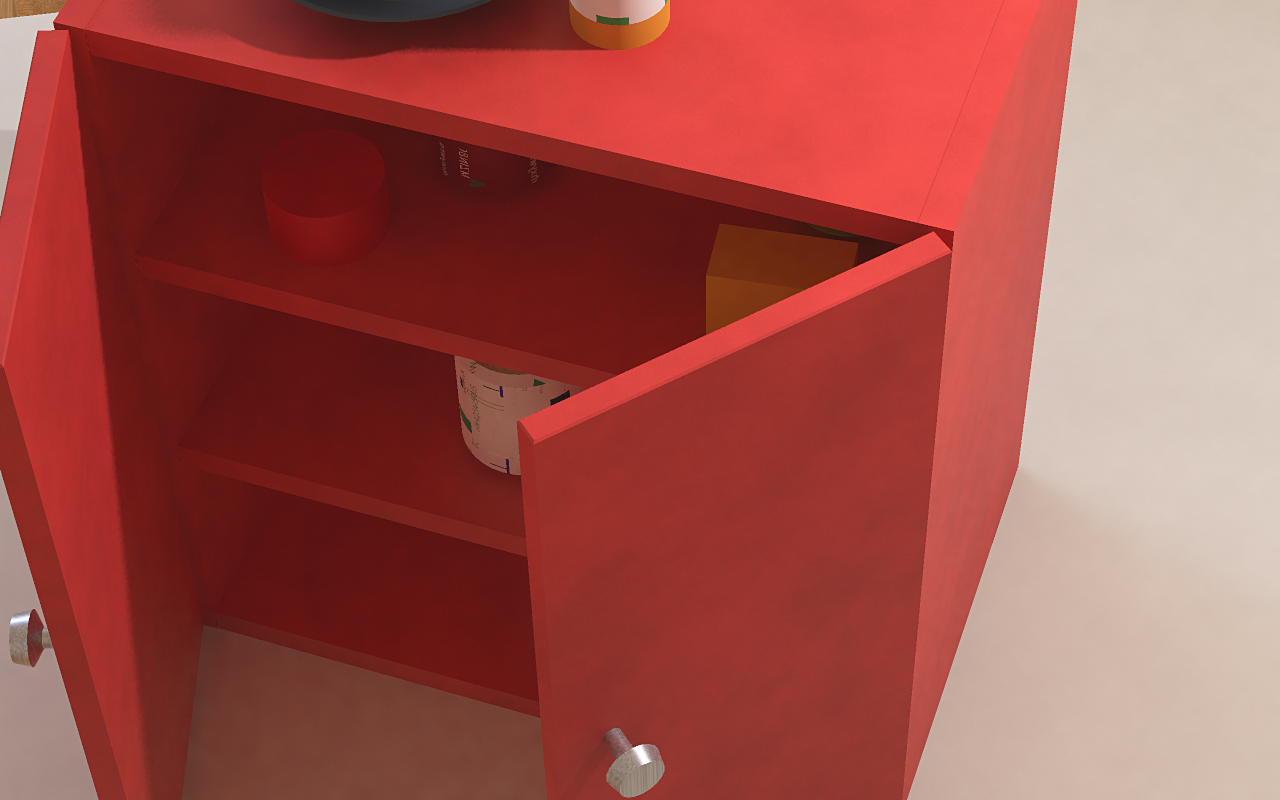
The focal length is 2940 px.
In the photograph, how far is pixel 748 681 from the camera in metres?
1.39

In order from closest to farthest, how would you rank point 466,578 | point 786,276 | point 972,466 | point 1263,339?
point 786,276, point 972,466, point 466,578, point 1263,339

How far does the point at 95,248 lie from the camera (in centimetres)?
139.3

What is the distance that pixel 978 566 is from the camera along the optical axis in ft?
5.50

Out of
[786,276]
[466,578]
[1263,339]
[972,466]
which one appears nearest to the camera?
[786,276]

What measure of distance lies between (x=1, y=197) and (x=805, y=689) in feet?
2.45

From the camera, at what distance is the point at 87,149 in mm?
1376

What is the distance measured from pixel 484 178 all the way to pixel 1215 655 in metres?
0.52

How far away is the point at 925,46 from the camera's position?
131.7cm

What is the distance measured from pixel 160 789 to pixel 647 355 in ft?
1.23

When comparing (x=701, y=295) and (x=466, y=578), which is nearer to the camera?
(x=701, y=295)

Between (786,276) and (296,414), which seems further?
(296,414)

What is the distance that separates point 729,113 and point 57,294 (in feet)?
1.01

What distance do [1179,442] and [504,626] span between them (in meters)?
0.42

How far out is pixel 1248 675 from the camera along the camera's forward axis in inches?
65.25

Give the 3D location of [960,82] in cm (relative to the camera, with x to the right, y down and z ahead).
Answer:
(14.2, -14.0, 130.2)

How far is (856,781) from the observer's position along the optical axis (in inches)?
60.00

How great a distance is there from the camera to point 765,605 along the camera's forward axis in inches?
53.34

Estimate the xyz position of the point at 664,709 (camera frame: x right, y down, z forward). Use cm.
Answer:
(1.1, 14.4, 137.1)

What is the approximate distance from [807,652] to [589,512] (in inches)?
8.52

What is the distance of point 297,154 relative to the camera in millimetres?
1443

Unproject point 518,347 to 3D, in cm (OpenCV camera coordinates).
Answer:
(-5.8, -2.5, 140.6)
